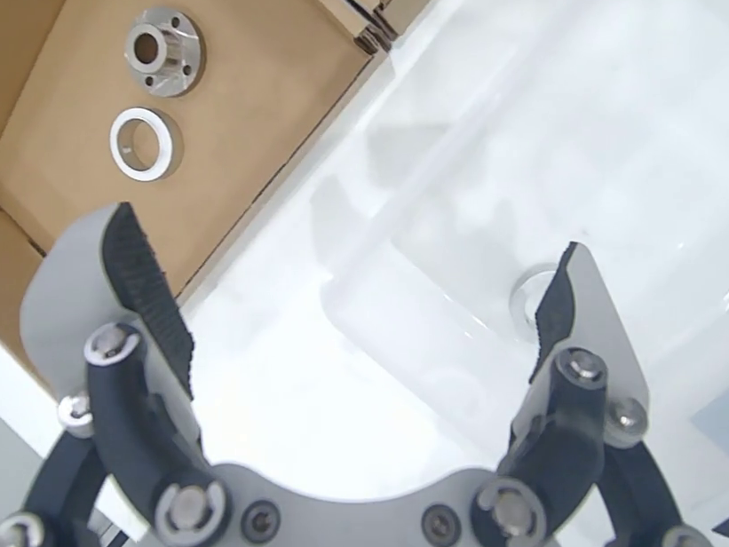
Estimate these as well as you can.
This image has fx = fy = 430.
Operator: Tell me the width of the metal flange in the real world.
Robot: I'd put it at 0.048 m.
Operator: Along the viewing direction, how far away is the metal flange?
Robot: About 0.253 m.
